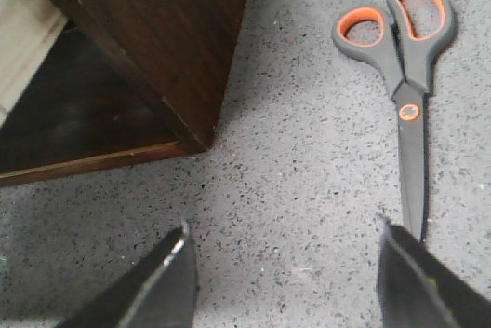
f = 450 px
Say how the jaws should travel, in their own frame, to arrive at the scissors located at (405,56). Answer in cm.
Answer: right by 6.4, up by 2.5, forward by 13.9
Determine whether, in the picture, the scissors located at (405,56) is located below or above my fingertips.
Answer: Above.
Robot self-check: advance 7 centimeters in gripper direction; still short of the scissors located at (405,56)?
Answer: Yes.
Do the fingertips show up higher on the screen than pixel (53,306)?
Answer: Yes.
